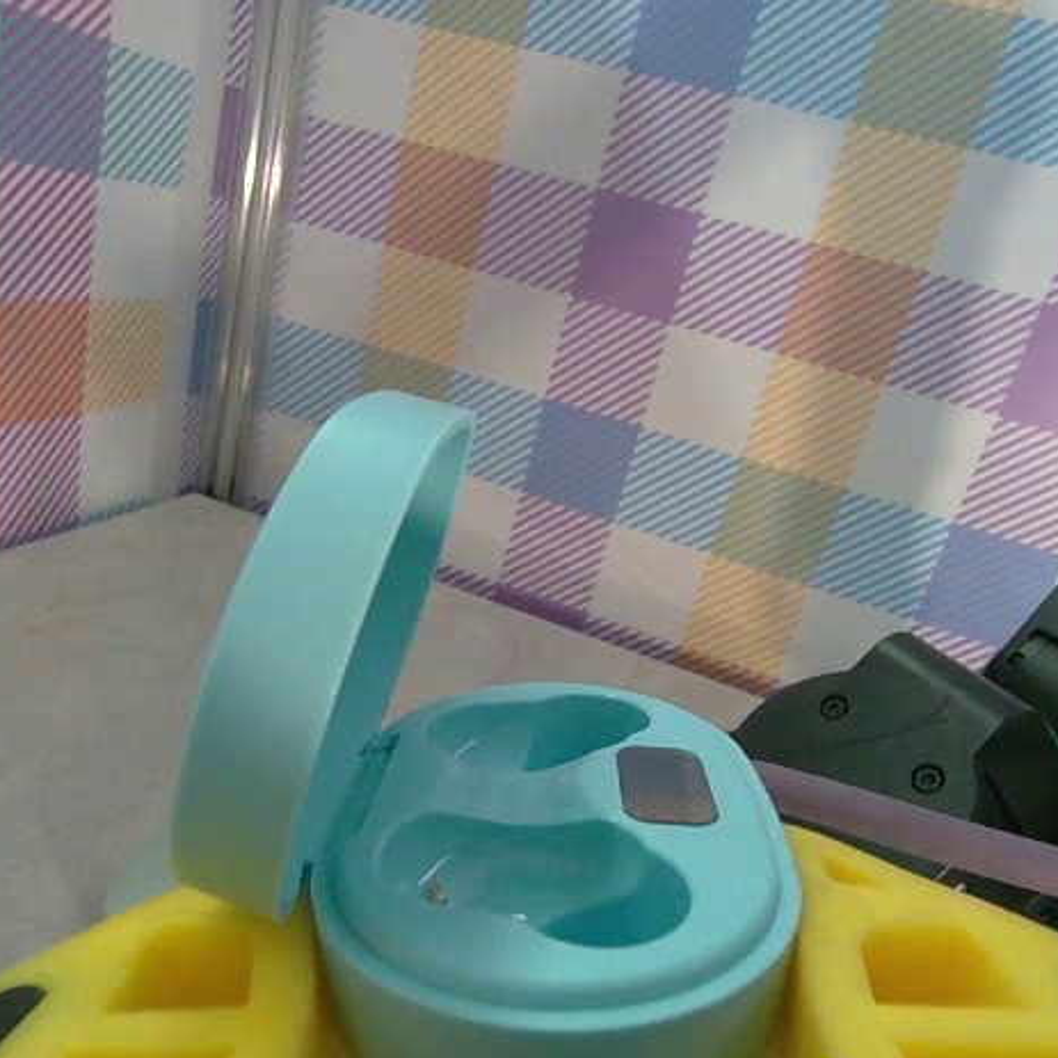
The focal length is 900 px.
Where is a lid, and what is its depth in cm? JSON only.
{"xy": [323, 611], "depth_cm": 5.8}
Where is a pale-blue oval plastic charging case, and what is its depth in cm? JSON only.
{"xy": [547, 869], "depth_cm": 7.4}
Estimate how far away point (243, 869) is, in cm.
6.1
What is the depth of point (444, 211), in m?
0.77
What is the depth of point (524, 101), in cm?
72.5
